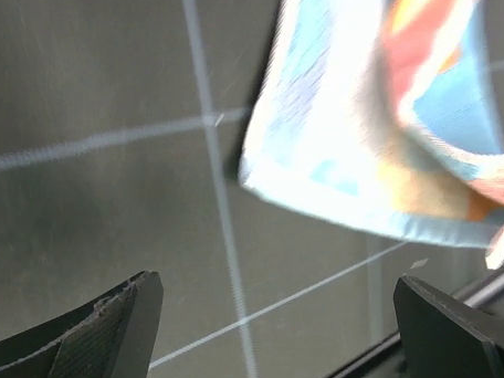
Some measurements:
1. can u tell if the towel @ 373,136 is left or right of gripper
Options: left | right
right
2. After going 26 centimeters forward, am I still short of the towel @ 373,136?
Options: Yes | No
No
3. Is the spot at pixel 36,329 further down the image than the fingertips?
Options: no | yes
yes
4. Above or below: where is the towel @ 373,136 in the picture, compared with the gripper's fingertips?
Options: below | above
above
